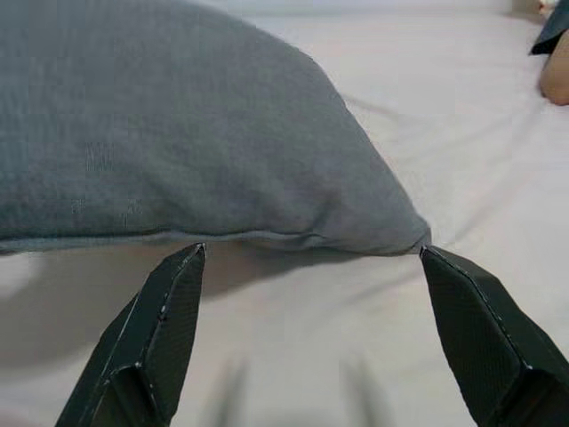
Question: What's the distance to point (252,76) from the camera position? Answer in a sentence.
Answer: The distance from the camera to point (252,76) is 17.7 centimetres.

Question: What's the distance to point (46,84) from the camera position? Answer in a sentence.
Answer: The distance from the camera to point (46,84) is 13.5 centimetres.

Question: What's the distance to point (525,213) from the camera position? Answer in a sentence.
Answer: The distance from the camera to point (525,213) is 32.0 centimetres.

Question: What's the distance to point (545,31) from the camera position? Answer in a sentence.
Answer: The distance from the camera to point (545,31) is 55.1 centimetres.

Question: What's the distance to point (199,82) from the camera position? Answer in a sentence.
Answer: The distance from the camera to point (199,82) is 16.4 centimetres.

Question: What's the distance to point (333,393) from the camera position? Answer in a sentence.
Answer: The distance from the camera to point (333,393) is 22.0 centimetres.

